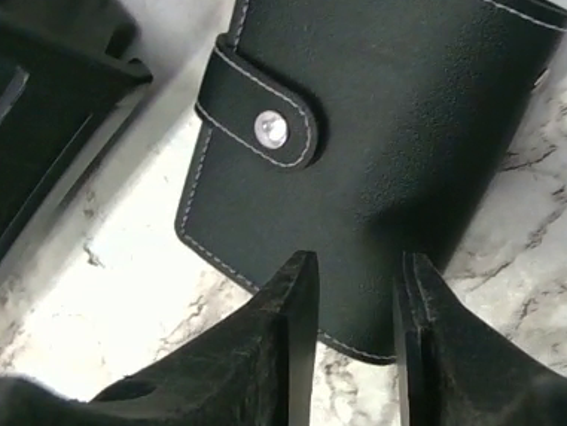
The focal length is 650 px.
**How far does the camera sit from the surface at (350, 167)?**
15.7 centimetres

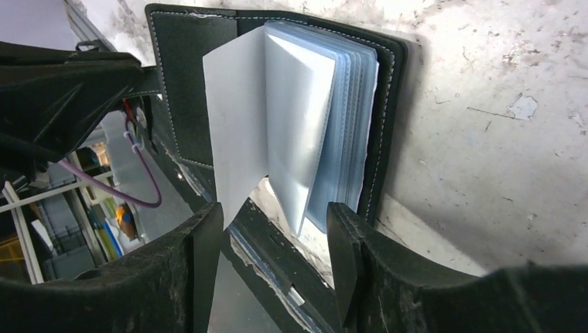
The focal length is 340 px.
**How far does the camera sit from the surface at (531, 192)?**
11.0 centimetres

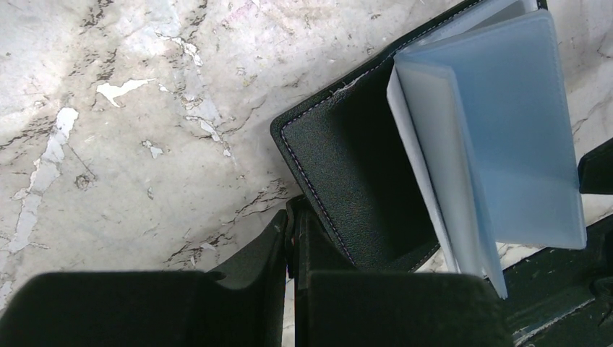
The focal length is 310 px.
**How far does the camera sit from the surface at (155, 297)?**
3.2 centimetres

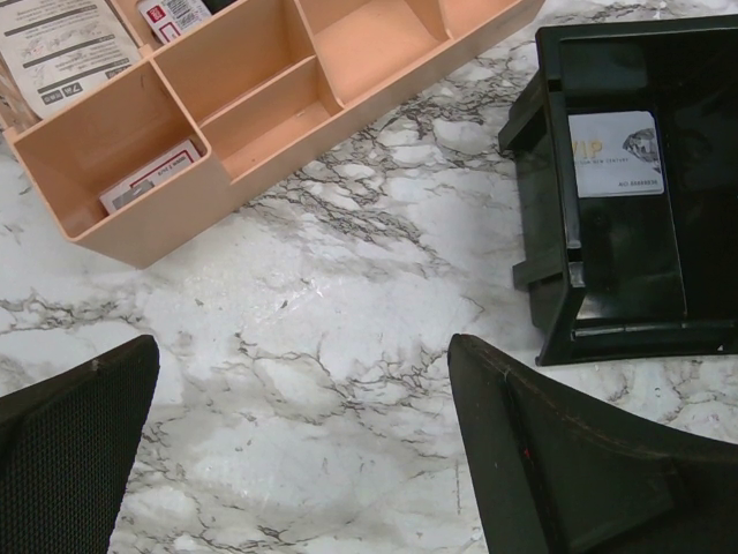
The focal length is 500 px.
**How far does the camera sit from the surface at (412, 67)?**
30.3 centimetres

